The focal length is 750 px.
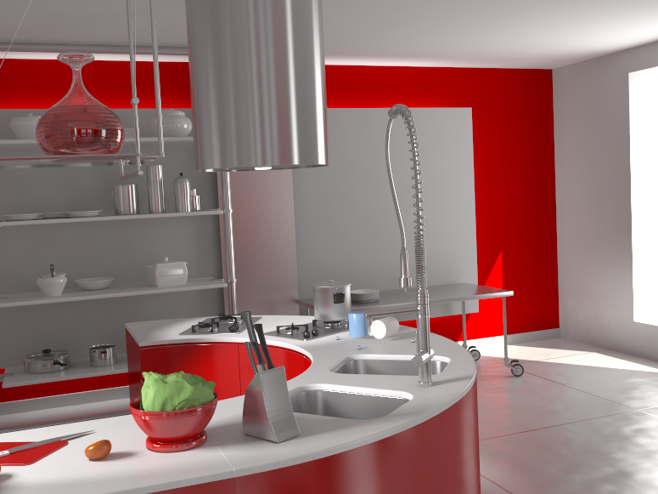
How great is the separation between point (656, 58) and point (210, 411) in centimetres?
535

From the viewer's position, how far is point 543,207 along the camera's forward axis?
7243 millimetres

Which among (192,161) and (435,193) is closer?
(192,161)

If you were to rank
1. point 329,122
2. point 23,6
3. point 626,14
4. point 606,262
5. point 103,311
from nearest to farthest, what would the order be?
point 23,6, point 626,14, point 103,311, point 329,122, point 606,262

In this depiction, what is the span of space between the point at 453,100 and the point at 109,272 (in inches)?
133

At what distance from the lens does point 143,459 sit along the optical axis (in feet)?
6.17

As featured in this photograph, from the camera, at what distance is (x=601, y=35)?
5.63m

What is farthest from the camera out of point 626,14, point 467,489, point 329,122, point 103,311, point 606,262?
point 606,262

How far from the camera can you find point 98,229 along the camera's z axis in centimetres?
549

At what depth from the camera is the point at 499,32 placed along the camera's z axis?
5.36 meters

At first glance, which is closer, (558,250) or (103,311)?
(103,311)

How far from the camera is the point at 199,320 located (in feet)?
13.1

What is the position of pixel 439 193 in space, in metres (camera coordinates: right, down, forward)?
(0.95, -0.46, 6.48)

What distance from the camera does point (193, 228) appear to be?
5.73 metres

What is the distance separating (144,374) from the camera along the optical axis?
6.42 feet

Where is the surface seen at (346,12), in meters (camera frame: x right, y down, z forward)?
(0.11, -1.42, 4.54)

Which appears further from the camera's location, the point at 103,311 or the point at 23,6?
the point at 103,311

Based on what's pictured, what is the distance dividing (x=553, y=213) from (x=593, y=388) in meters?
2.27

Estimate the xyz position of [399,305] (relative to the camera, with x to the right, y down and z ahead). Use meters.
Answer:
(0.52, 0.43, 5.55)

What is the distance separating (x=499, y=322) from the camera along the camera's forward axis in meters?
7.12

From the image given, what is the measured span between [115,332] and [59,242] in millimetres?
766

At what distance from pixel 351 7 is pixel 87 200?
239 cm

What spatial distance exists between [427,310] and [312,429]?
0.59 meters
